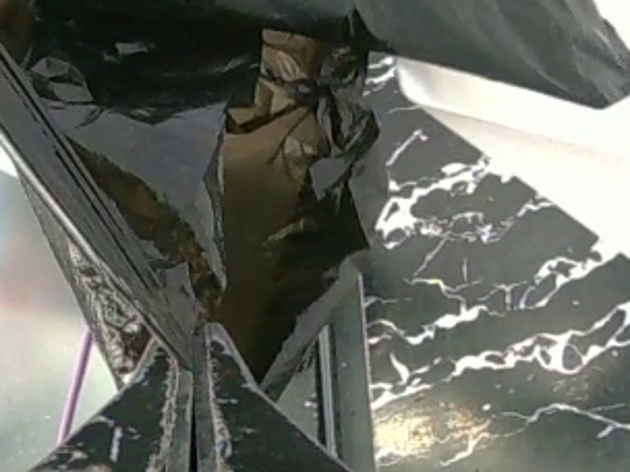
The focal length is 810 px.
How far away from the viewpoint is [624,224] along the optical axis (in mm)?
350

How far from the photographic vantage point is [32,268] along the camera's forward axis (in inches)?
33.99

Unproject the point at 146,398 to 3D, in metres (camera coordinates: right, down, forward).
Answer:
(-0.022, 0.021, 0.102)

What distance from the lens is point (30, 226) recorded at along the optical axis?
891 millimetres

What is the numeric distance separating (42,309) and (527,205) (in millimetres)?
506

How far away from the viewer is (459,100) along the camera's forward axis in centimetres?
28.5

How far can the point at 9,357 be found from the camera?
828 mm

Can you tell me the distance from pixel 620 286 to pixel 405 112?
0.723 ft

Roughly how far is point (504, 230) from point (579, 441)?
0.148 m

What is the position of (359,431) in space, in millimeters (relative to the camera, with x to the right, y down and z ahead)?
(30, 137, 578)

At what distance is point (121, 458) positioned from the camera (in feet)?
0.277

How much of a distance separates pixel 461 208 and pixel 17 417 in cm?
48.8

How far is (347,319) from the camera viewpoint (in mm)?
617

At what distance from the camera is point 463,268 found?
0.581 meters

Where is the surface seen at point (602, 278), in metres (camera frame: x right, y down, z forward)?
(0.175, 0.026, 0.528)

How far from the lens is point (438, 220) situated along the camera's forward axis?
0.605 meters
